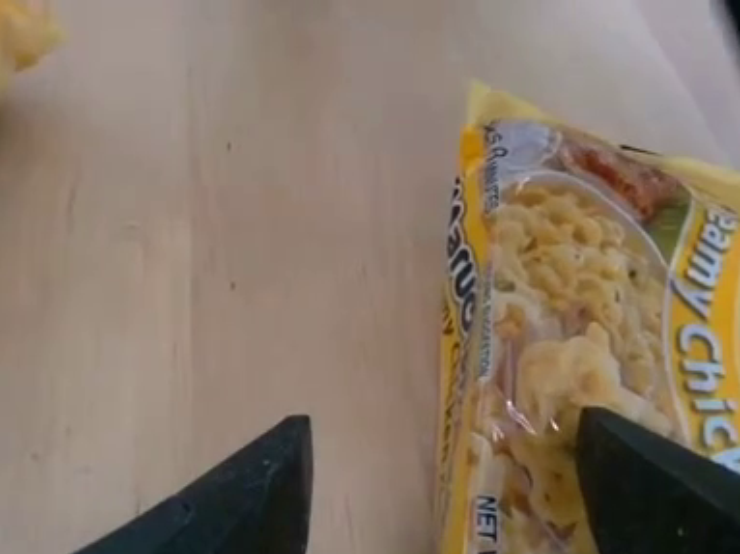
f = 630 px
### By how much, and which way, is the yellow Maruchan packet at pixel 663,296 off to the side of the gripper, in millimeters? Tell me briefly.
Roughly 45 millimeters right for the yellow Maruchan packet at pixel 663,296.

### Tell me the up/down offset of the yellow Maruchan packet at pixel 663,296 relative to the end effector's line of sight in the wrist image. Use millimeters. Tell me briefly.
That's 22 millimeters up, gripper frame.

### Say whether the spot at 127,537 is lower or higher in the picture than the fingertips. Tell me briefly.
In the picture, the spot at 127,537 appears lower than the fingertips.

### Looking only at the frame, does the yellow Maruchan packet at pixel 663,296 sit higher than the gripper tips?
Yes.

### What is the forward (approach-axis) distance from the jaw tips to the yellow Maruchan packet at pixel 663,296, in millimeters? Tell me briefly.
24 millimeters ahead.

